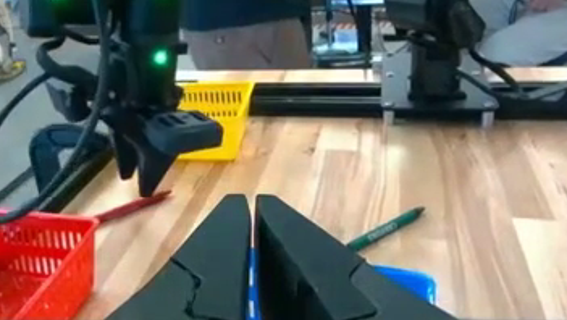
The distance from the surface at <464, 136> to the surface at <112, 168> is 0.391 metres.
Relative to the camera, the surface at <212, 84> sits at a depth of 0.633 metres.
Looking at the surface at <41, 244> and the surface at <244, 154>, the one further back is the surface at <244, 154>.
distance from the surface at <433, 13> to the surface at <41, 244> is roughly 0.452 metres
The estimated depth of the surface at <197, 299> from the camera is 0.063 metres.
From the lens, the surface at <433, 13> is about 0.575 metres away.
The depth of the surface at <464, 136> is 0.604 metres.
